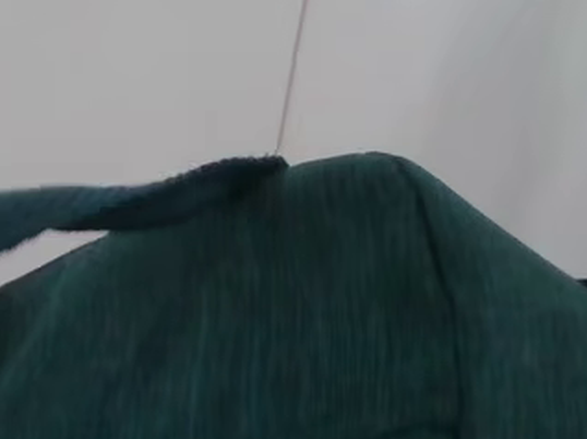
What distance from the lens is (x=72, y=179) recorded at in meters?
0.506

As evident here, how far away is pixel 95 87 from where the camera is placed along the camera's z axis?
511 mm

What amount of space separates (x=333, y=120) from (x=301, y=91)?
39 millimetres

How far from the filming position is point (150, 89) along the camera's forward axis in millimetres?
543

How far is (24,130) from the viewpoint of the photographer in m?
0.478

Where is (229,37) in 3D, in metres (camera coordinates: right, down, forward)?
(-0.033, -0.095, 0.590)

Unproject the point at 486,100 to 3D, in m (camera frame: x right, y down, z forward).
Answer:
(0.139, -0.086, 0.849)

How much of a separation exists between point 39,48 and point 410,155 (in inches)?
13.44

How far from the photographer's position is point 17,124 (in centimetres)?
47.4

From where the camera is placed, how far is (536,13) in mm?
904

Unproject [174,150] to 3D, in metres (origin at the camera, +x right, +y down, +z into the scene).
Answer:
(-0.059, -0.035, 0.562)

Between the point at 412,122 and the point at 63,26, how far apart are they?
325 millimetres

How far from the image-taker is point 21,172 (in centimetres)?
47.8

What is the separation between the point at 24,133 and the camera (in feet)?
1.568

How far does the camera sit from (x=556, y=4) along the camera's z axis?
936 millimetres
